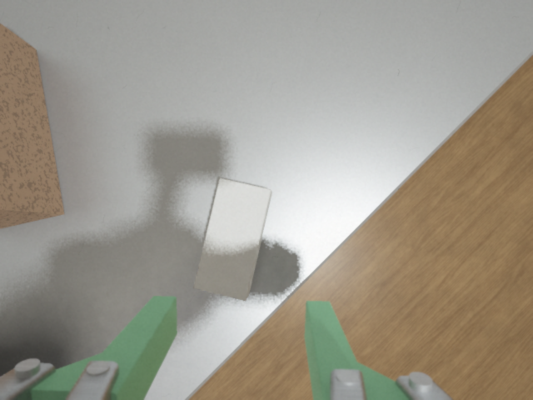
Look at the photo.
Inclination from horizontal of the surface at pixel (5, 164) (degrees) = 90
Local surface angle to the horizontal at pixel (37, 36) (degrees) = 0
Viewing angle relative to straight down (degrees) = 6
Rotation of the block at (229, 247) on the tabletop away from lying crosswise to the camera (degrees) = 77
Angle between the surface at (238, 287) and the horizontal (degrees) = 0
